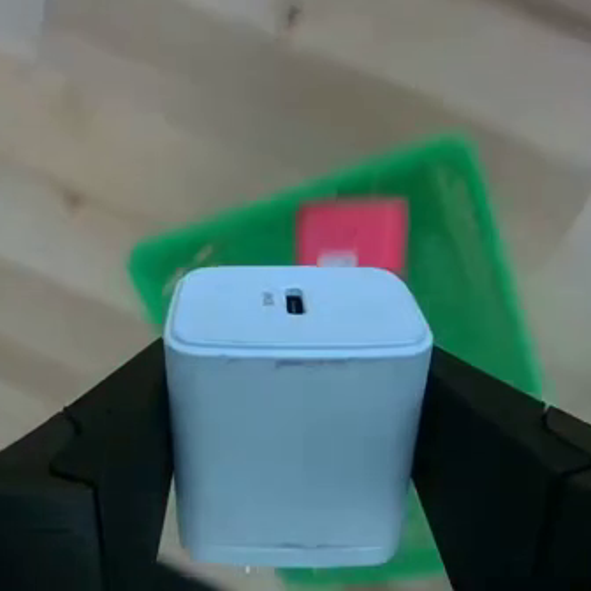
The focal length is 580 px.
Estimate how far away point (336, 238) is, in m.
0.175
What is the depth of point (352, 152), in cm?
21.9
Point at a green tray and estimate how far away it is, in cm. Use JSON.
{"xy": [459, 273], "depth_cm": 18.2}
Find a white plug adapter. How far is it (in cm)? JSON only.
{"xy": [299, 343], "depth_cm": 7.8}
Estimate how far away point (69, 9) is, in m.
0.223
